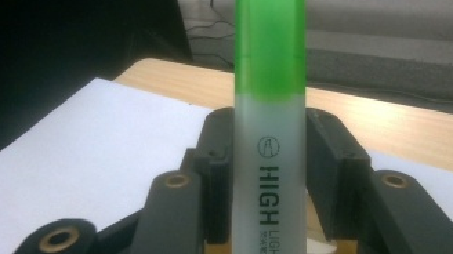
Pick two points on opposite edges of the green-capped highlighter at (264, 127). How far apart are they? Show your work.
Actual span ≈ 1.9 cm
Edges: (235, 127), (304, 127)
Span in pixels = 304 - 235 = 69 px
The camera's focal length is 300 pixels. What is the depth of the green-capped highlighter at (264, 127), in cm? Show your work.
Distance = focal length · actual span / span in pixels = 300 · 1.9 / 69 = 8.3 cm
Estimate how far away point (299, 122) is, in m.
0.08
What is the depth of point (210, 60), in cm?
177.6
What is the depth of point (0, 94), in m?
0.98
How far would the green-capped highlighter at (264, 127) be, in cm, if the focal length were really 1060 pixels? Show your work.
Distance = focal length · actual span / span in pixels = 1060 · 1.9 / 69 = 29.2 cm
